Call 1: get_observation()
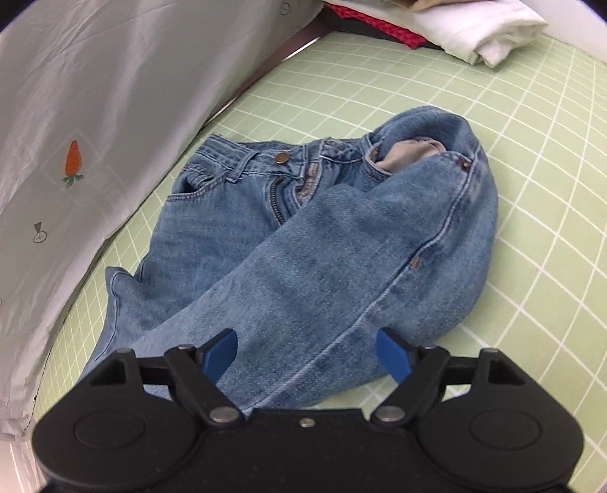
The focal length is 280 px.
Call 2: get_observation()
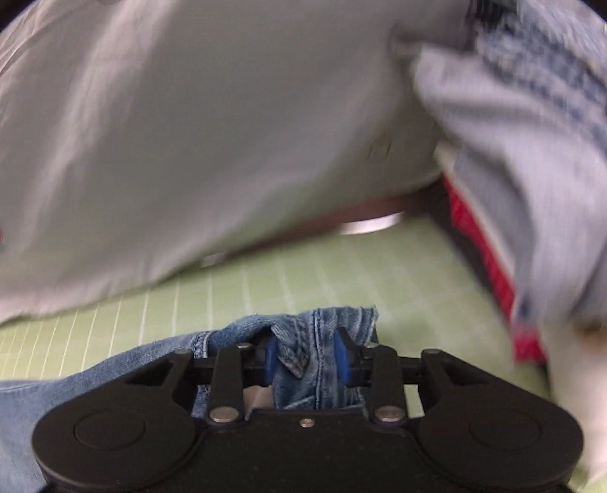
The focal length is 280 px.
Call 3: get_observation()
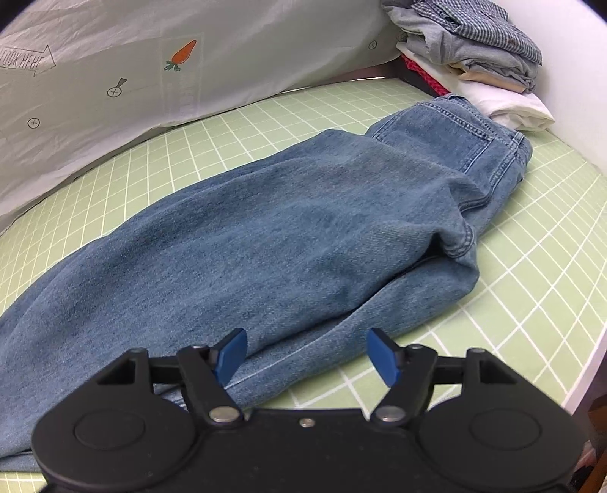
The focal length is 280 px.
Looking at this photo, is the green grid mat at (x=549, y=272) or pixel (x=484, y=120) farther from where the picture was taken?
Pixel (x=484, y=120)

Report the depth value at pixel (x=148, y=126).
~0.446 m

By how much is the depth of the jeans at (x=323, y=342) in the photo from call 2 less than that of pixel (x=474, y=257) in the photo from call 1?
0.024 m

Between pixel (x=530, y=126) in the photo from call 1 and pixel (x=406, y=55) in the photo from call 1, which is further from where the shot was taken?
Pixel (x=406, y=55) in the photo from call 1

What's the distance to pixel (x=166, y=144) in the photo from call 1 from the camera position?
~0.393 m

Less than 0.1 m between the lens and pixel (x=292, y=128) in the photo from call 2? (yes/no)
No

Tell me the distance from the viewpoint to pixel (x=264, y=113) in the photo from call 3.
~0.474 m

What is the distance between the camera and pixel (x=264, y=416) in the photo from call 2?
~0.055 m

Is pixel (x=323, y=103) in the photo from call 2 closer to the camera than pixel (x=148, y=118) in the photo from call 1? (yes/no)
Yes

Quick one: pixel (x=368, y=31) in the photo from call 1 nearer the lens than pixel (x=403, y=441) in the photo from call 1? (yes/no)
No

